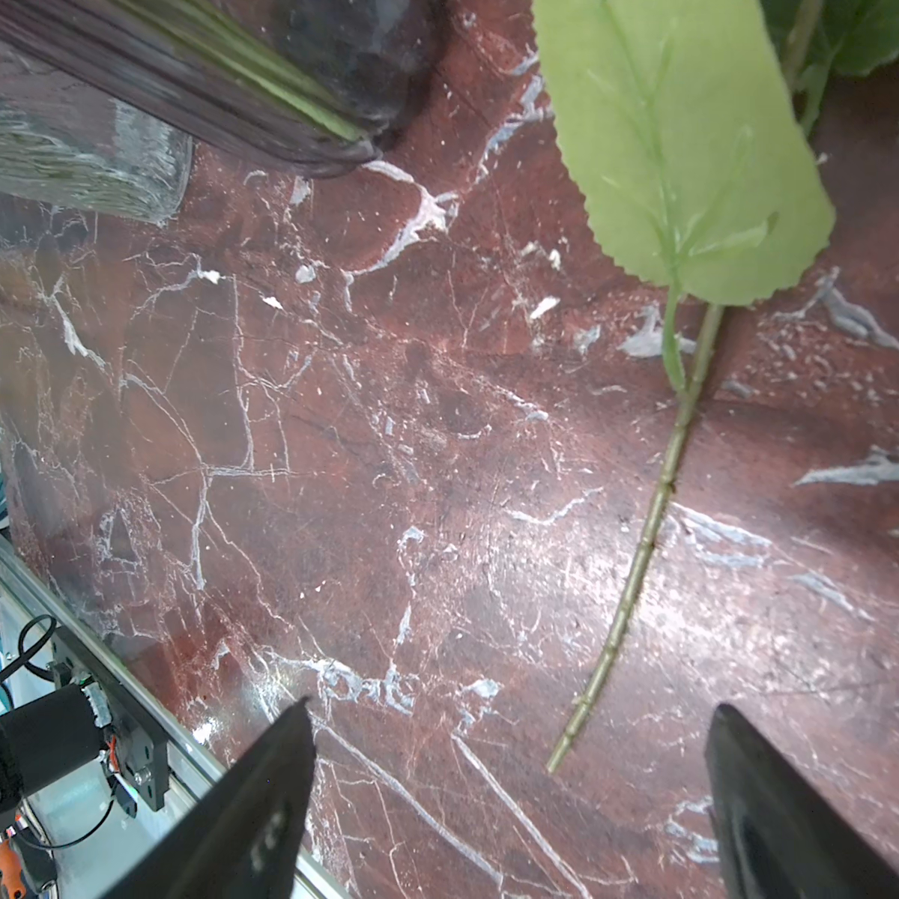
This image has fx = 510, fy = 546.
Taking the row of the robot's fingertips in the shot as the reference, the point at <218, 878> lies below it.
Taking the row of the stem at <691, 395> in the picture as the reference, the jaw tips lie below it.
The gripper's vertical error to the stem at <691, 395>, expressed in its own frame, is 1.4 in up.
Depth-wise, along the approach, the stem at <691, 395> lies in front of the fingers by 2.7 in.
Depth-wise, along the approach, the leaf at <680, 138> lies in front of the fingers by 1.8 in.
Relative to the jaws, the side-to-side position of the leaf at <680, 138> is 1.3 in right.
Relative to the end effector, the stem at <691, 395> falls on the right.
